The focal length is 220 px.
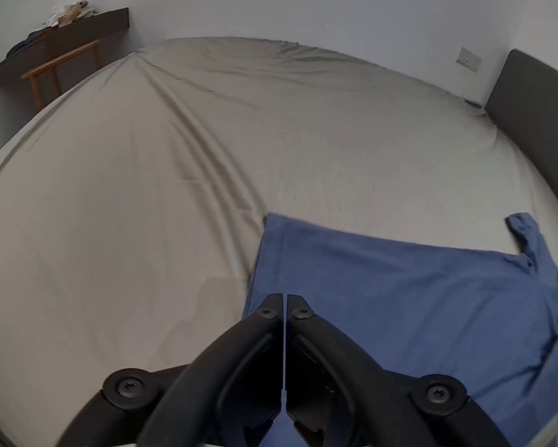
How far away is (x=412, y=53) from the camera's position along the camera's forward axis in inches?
31.26

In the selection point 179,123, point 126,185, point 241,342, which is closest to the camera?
point 241,342

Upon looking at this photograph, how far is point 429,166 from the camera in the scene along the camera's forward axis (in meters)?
0.36

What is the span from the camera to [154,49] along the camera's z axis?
0.70m

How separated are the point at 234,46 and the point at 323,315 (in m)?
1.00

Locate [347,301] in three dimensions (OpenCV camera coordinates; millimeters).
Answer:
(64, 76, 202)

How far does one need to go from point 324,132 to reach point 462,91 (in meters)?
1.27

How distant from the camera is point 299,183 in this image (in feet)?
0.94

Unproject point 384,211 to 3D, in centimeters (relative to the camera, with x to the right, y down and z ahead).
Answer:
(14.0, -1.4, 27.7)

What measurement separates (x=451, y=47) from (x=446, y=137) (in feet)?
2.83

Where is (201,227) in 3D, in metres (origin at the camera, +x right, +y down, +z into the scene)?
(-0.082, 0.005, 0.230)

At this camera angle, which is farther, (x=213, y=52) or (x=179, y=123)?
(x=213, y=52)

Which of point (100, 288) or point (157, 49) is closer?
point (100, 288)

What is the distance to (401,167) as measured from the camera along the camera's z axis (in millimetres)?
344

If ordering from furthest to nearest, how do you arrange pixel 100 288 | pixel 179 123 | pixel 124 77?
pixel 124 77, pixel 179 123, pixel 100 288

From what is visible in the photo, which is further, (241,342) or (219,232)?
(219,232)

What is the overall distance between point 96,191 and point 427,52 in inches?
56.29

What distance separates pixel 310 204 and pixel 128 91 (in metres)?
0.55

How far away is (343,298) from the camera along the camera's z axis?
0.20 metres

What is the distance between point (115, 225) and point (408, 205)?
0.38 meters

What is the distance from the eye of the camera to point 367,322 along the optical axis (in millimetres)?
190

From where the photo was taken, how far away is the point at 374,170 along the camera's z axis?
326 millimetres

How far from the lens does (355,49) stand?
854mm
